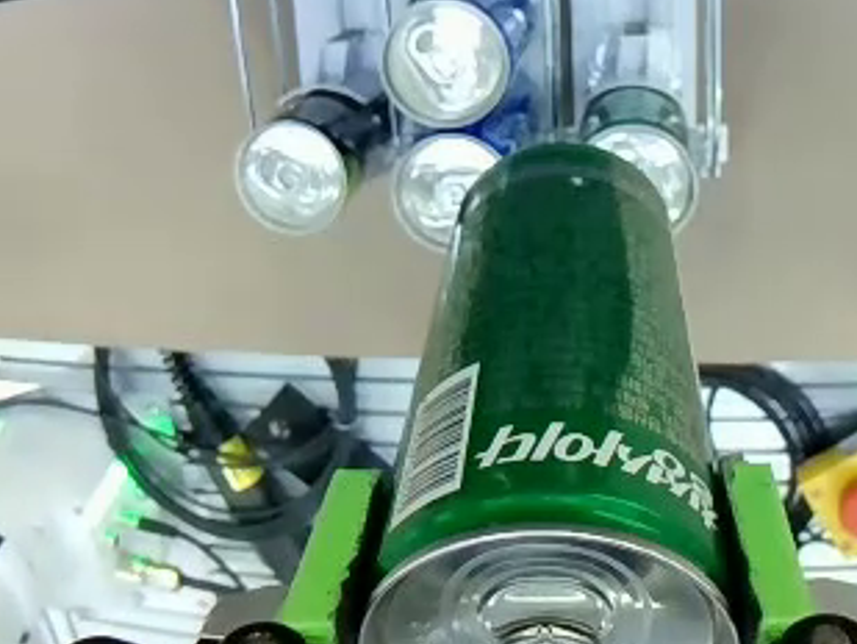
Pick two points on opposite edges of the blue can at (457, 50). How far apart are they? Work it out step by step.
Actual size ≈ 5.0 cm
Endpoints: (393, 30), (514, 69)
Size in pixels = √((514 − 393)² + (69 − 30)²) = 127 px
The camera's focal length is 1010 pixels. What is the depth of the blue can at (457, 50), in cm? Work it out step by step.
Distance = focal length × actual size ÷ size in pixels = 1010 × 5.0 ÷ 127 = 39.8 cm
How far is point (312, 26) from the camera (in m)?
0.523
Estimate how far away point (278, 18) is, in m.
0.528
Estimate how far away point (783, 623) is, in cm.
10.1
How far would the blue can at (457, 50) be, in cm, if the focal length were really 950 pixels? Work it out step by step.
Distance = focal length × actual size ÷ size in pixels = 950 × 5.0 ÷ 127 = 37.4 cm
